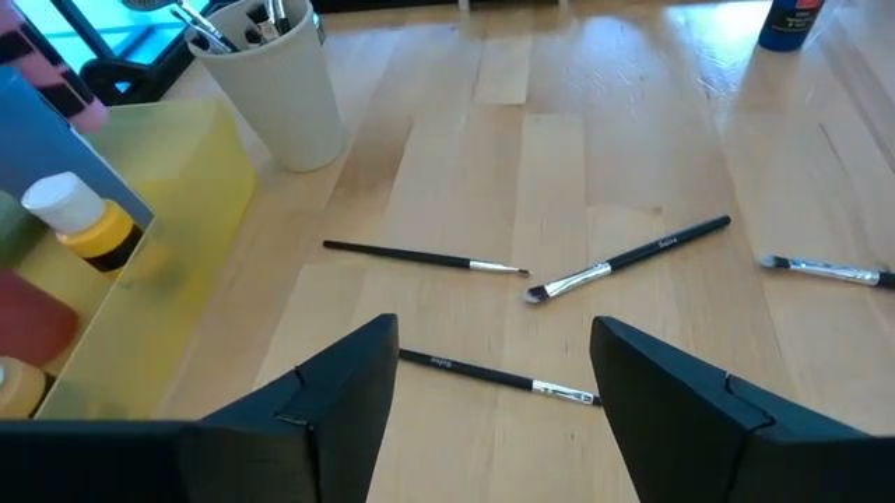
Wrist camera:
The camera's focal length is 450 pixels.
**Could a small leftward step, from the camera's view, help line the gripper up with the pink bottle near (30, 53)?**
yes

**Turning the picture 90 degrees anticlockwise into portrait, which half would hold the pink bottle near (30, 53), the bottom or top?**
bottom

